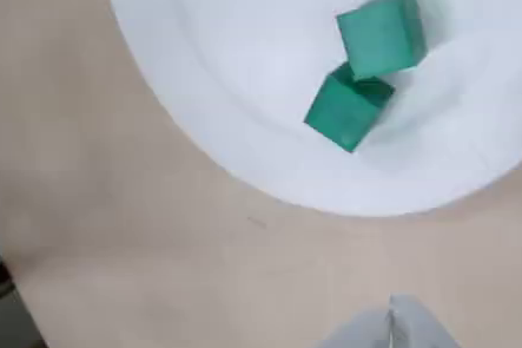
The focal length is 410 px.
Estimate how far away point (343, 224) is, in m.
0.203
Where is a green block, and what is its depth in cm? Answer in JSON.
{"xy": [382, 32], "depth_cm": 13.4}
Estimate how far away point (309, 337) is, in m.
0.244
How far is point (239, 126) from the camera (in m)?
0.194
